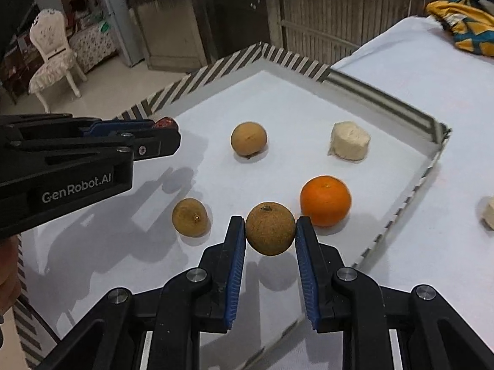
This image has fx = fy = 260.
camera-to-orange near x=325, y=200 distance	14.8cm
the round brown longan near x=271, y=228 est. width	2.2cm
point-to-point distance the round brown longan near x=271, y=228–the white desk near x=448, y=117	22.9cm
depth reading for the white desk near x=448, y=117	22.1cm
